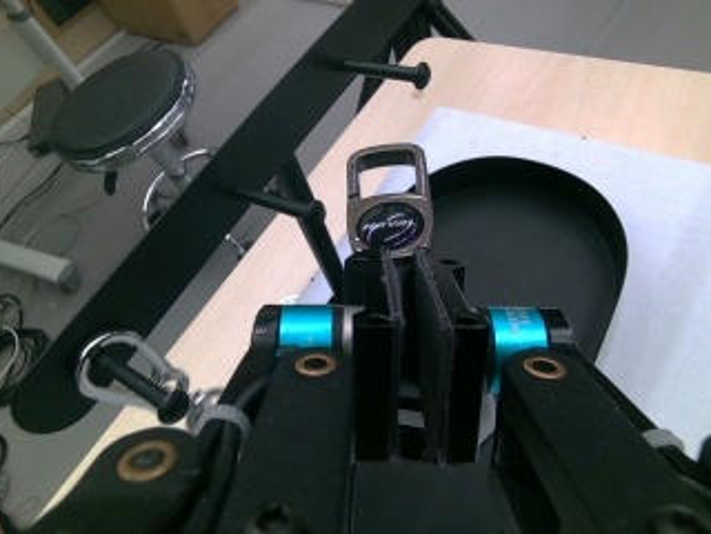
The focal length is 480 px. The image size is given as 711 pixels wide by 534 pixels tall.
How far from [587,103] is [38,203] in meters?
1.758

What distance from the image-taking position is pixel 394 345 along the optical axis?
83 mm

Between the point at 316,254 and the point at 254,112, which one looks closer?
the point at 254,112

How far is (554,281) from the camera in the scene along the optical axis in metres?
0.310

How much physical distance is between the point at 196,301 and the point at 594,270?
1060 mm

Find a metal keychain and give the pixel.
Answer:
(389, 205)

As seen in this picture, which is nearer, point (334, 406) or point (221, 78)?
point (334, 406)

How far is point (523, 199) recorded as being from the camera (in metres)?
0.349

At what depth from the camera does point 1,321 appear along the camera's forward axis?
1.353 metres

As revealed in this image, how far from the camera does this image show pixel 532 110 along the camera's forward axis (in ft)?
1.394

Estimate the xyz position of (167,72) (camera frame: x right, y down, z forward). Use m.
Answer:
(-0.379, -0.393, 0.968)

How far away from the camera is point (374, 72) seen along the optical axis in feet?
0.581

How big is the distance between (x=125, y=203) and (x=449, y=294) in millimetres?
1600

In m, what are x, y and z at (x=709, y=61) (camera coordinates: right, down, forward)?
(0.913, -0.530, 1.236)

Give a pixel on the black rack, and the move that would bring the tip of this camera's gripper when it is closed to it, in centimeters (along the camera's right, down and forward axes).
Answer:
(218, 188), offset (-5.5, -3.4, 4.7)

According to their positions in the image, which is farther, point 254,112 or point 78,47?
point 78,47

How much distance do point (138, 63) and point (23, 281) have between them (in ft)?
2.688

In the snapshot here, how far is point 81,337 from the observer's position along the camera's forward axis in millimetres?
136

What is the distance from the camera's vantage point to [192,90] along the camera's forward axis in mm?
968
